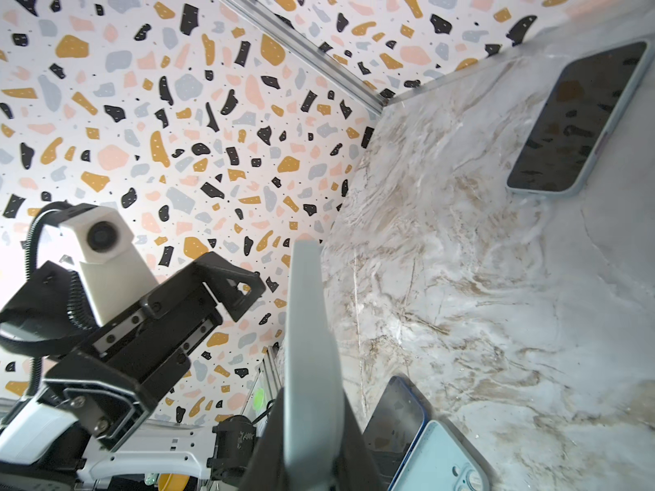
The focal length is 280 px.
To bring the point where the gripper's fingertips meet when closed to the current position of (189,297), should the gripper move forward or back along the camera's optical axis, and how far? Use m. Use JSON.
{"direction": "forward", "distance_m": 0.149}

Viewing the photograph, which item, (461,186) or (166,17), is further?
(166,17)

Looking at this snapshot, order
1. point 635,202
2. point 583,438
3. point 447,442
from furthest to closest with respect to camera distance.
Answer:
point 447,442 > point 635,202 > point 583,438

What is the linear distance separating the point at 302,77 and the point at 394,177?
362mm

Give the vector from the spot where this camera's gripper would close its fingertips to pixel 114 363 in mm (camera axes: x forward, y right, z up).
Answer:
(102, -152, -33)

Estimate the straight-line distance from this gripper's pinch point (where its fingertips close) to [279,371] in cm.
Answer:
67.3

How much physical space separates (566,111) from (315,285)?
374 millimetres

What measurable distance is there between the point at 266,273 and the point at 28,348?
562 millimetres

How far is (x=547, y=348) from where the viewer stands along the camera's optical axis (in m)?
0.26

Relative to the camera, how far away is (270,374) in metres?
0.75

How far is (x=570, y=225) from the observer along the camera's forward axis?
282 mm

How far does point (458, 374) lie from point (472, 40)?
0.49m

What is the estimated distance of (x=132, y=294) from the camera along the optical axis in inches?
8.59

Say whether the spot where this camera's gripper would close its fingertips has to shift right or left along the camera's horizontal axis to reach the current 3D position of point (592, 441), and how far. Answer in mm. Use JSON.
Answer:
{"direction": "right", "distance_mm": 204}

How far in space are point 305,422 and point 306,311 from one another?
0.081 ft

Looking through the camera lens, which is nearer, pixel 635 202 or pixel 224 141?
pixel 635 202

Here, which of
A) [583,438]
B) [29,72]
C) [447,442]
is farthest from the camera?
[29,72]

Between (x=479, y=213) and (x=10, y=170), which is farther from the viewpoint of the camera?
(x=10, y=170)

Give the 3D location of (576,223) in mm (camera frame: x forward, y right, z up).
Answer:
(278, 237, 20)

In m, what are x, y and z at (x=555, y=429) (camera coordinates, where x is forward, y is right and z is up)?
(0.240, 0.186, -0.141)

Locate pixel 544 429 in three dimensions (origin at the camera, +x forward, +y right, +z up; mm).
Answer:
(245, 182, -145)

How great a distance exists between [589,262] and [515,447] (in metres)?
0.17

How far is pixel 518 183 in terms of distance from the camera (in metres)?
0.33

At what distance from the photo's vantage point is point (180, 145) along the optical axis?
2.109ft

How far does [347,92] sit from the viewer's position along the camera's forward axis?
0.74 metres

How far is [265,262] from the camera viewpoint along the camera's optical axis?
0.77 m

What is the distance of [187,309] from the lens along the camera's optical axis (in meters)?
0.24
